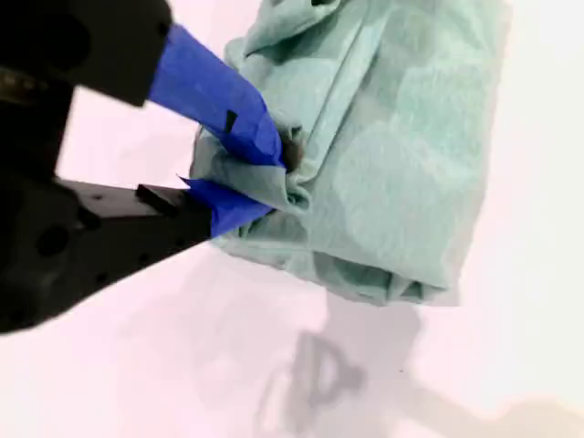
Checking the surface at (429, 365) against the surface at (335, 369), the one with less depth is the surface at (429, 365).
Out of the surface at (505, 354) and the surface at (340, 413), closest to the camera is the surface at (505, 354).
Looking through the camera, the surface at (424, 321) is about 14.4 centimetres away.
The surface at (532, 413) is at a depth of 12.5 centimetres.
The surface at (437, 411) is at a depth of 14.4 centimetres.
